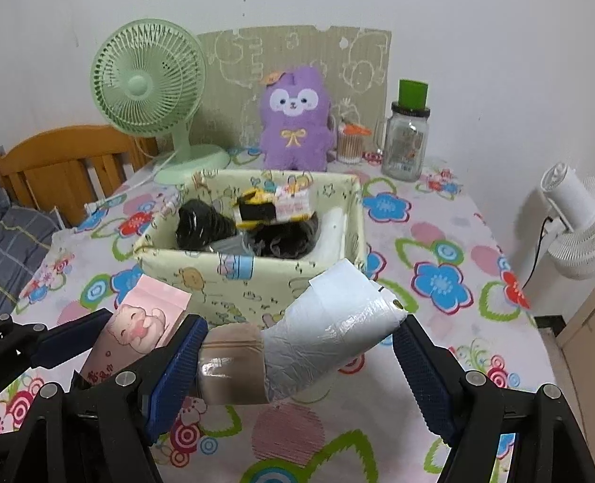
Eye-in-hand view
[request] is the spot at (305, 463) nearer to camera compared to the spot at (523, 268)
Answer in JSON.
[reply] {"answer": true}
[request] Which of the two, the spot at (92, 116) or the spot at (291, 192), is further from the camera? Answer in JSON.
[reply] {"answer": "spot at (92, 116)"}
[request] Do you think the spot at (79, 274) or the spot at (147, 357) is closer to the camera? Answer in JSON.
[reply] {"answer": "spot at (147, 357)"}
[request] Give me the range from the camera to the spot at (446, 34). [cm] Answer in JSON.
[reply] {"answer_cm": 43.1}
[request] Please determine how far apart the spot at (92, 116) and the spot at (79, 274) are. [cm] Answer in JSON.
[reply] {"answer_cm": 55.3}
